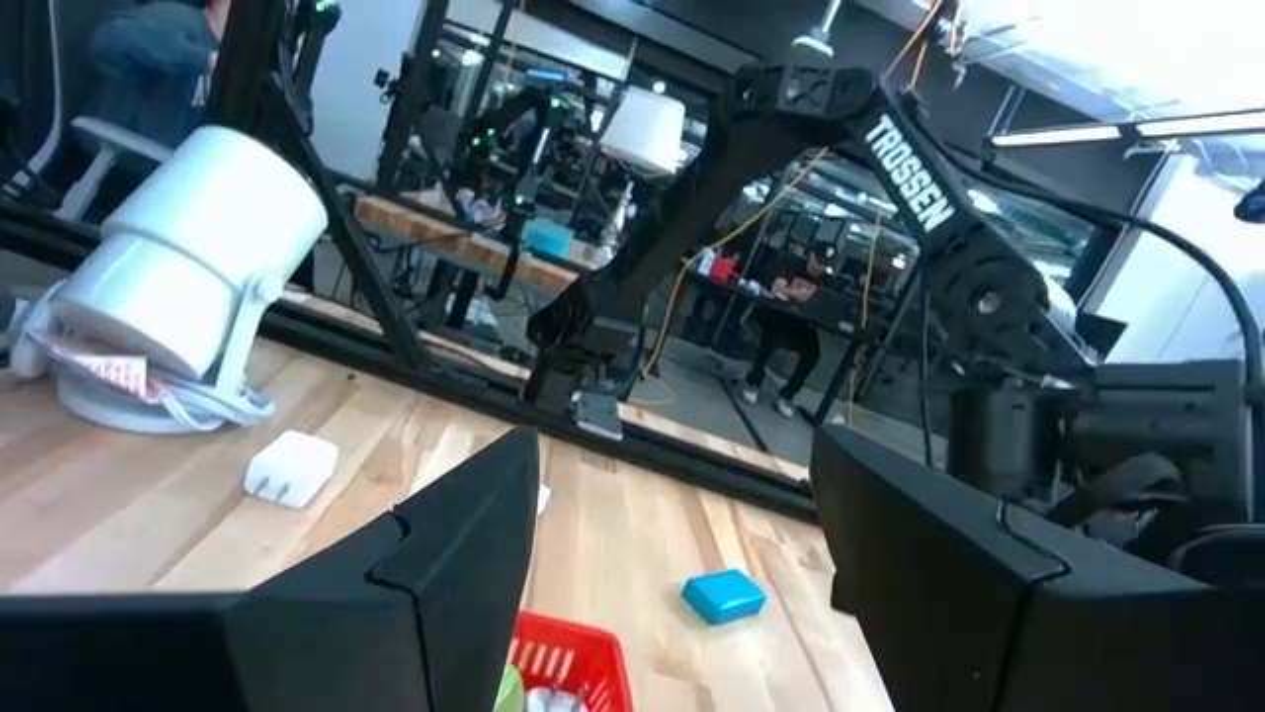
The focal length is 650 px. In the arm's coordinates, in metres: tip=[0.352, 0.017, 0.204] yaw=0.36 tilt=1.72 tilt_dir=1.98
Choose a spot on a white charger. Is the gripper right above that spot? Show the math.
White charger: at (291, 467)
Spot straight below the gripper: below the picture
Offset right in the picture ≈ -0.172 m
Offset up in the picture ≈ 0.276 m
Picture right, in the arm's axes = (cos(yaw), sin(yaw)) = (cos(0.36), sin(0.36)) = (0.936, 0.352)
Picture up, in the arm's axes = (-sin(yaw), cos(yaw)) = (-0.352, 0.936)
Move = offset right * picture right + offset up * picture up = -0.172 * (0.936, 0.352) + 0.276 * (-0.352, 0.936) = (-0.258, 0.198) m
New position = tip + move = (0.352, 0.017) + (-0.258, 0.198) = (0.094, 0.215) m
Distance to move = sqrt((-0.258)^2 + 0.198^2) = 0.325 m
Lined up (within 0.02 m)? 0.325 >= 0.02, so no
